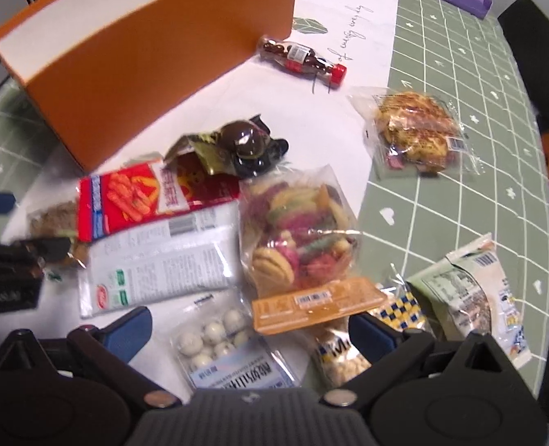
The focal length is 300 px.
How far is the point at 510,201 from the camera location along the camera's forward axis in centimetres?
26.6

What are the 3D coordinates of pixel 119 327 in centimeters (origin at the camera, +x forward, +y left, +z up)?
(9.3, 5.4, -3.6)

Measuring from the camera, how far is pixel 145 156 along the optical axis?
25.1 cm

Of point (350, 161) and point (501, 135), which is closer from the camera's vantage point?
point (350, 161)

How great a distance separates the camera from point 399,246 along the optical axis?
23.5cm

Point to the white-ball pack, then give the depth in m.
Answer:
[214, 338], 0.185 m

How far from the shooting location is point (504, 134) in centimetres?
30.9

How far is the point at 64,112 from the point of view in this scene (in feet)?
0.57

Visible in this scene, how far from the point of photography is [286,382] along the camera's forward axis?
0.17 m

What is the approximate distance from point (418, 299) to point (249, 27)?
0.992ft

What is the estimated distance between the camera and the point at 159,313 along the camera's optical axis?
0.20m

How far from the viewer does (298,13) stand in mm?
368

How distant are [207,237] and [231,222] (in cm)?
2.1

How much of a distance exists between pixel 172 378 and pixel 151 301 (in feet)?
0.19

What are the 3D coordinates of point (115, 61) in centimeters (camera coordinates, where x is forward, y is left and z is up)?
(18.3, 11.6, 12.3)

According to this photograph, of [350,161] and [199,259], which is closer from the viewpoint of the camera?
[199,259]

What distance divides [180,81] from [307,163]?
141 millimetres

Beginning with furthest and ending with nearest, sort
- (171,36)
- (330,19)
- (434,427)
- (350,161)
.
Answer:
(330,19), (350,161), (171,36), (434,427)
